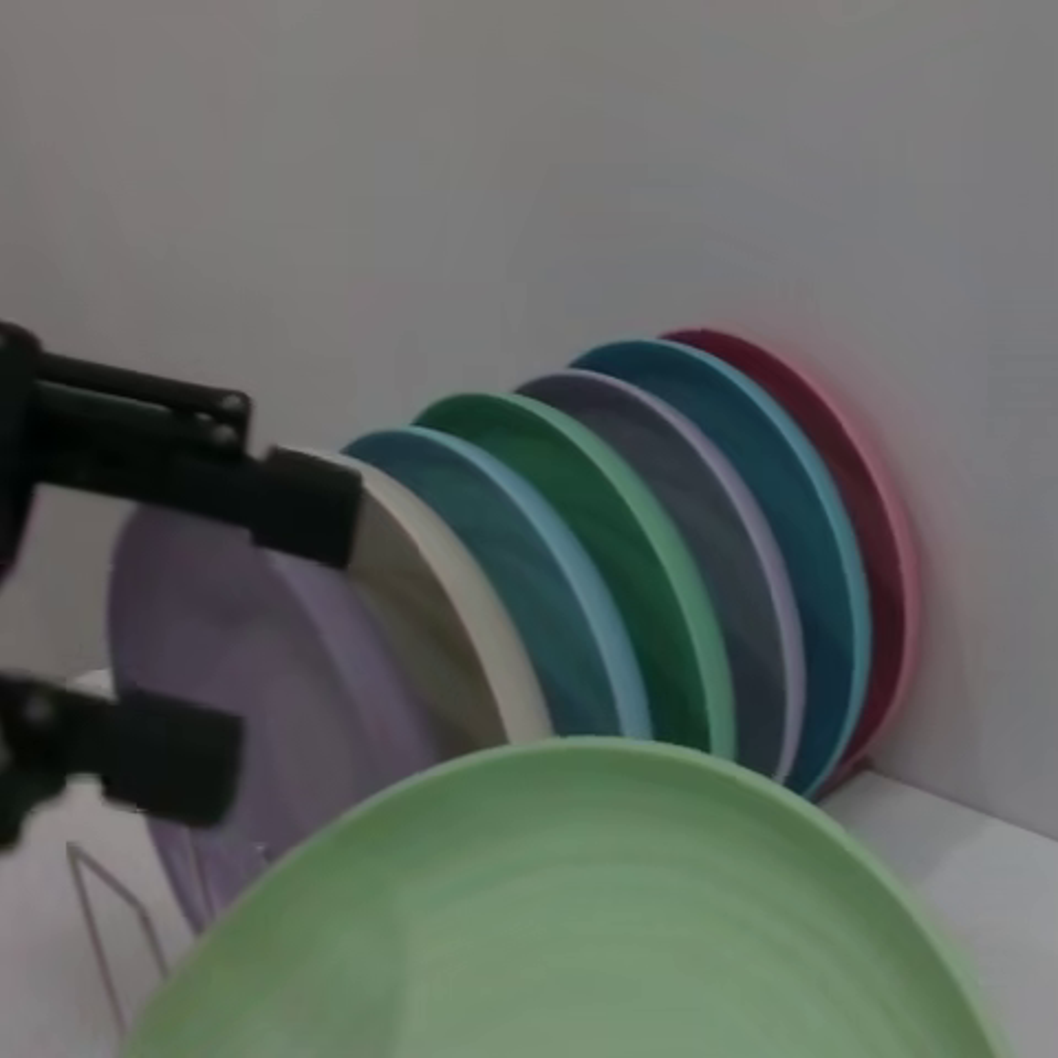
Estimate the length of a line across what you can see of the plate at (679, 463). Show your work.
Real span ~ 14.1 cm
Edges: (593, 372), (799, 719)
Span in the image = sqrt((799 - 593)**2 + (719 - 372)**2) = 404 px
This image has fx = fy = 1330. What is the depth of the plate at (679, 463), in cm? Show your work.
Distance from the camera = focal length * real span / span in the image = 1330 * 14.1 / 404 = 46.4 cm
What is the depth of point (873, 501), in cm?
48.5
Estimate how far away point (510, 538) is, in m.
0.407
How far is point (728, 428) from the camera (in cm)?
48.2
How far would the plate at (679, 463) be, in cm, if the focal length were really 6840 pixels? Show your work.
Distance from the camera = focal length * real span / span in the image = 6840 * 14.1 / 404 = 238.7 cm
